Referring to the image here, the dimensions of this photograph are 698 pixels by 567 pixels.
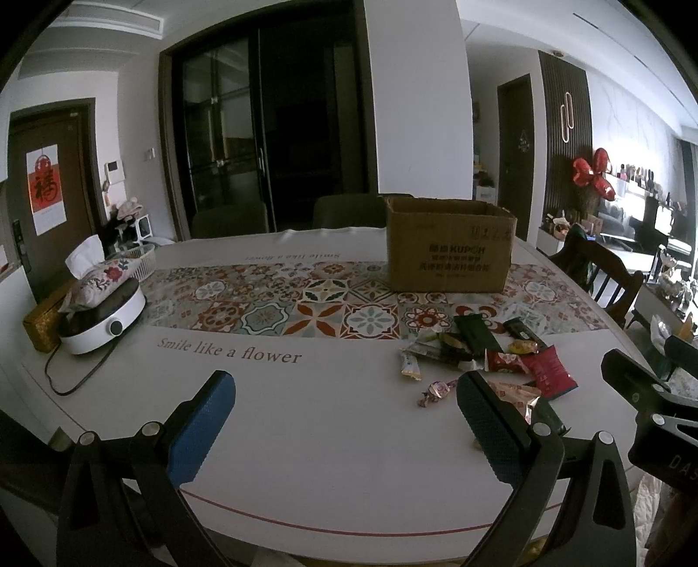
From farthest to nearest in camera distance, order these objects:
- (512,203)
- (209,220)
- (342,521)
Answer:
(512,203) → (209,220) → (342,521)

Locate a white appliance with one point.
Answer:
(103, 318)

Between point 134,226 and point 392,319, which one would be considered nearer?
point 392,319

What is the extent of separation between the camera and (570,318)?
1.187 ft

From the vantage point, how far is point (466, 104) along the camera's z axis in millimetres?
1165

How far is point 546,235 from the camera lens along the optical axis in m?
1.96

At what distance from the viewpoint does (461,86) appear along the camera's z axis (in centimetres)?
110.6

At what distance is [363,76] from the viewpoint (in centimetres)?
115.4

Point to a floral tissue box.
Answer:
(103, 274)

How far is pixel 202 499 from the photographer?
17.2 centimetres

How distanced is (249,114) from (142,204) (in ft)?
3.79

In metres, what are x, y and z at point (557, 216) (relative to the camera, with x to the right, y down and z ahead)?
(2.084, -0.784, 1.944)

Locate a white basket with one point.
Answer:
(144, 257)

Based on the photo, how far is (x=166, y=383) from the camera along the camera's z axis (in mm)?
305

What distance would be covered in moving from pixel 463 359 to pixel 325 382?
167 millimetres

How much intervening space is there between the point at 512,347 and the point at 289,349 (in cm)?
31.2

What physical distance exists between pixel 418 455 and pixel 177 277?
2.348 ft

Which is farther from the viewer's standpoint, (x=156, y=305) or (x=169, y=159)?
(x=169, y=159)

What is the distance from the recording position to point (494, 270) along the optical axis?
1.419 ft

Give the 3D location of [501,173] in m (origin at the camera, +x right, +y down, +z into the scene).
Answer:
(2.074, -1.649, 2.878)
